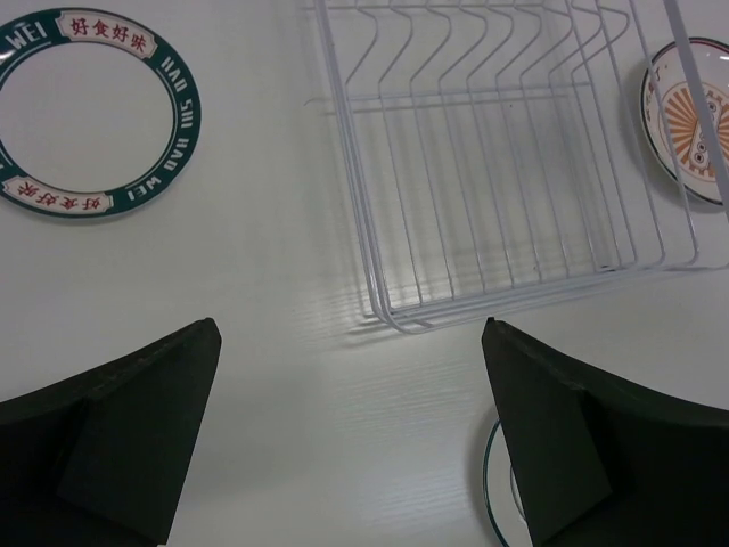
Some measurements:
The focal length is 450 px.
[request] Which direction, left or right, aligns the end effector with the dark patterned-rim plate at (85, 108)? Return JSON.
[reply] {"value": "left"}
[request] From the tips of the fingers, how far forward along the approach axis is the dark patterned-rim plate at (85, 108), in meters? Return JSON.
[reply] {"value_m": 0.259}
